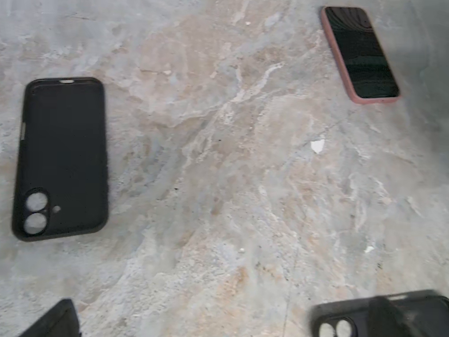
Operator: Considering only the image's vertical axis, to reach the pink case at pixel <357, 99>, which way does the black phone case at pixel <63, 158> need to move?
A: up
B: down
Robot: A
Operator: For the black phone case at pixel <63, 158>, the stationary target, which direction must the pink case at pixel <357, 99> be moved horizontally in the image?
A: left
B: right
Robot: A
